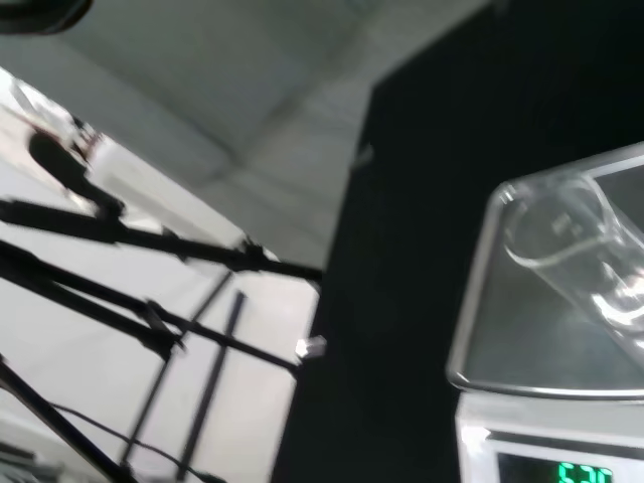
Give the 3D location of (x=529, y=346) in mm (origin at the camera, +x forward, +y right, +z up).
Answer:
(380, 126, -64)

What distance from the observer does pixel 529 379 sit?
370 millimetres

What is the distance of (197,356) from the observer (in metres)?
2.416

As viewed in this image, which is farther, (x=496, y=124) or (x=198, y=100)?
(x=198, y=100)

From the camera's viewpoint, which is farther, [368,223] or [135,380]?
[135,380]

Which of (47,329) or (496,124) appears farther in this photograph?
(47,329)

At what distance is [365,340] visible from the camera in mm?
627

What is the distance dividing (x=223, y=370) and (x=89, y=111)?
1.466 meters

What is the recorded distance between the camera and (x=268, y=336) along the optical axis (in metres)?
2.375

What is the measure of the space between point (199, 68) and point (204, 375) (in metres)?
1.646

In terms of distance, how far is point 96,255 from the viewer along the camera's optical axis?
2344 mm

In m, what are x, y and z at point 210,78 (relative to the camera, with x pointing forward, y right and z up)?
(1.020, -0.188, 0.271)

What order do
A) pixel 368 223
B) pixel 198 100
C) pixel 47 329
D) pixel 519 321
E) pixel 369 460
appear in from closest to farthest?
pixel 519 321 → pixel 369 460 → pixel 368 223 → pixel 198 100 → pixel 47 329

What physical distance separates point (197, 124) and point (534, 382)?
0.883 meters

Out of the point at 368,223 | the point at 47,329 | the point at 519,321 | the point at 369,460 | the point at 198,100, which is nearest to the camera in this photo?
the point at 519,321

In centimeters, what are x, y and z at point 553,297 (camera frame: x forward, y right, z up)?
(38.2, 14.2, -3.4)

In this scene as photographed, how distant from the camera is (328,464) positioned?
57.6 centimetres

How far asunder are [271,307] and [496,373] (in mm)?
2082

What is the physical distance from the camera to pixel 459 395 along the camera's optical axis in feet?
1.613

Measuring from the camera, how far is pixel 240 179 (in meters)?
1.231

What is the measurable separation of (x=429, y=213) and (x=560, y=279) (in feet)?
0.898

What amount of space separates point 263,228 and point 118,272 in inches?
48.04

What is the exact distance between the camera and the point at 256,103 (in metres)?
1.047
